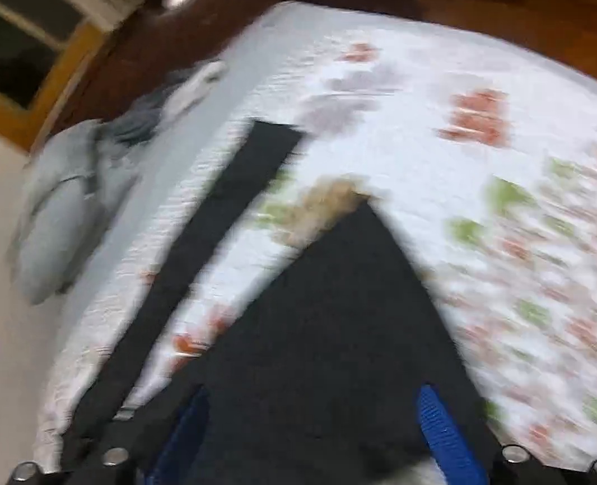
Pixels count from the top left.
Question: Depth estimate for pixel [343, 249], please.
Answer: That's 286 millimeters.

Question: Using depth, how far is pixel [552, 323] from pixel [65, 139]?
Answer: Around 1603 millimeters, point to point.

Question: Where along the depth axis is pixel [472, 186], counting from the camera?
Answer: The depth is 226 millimeters.

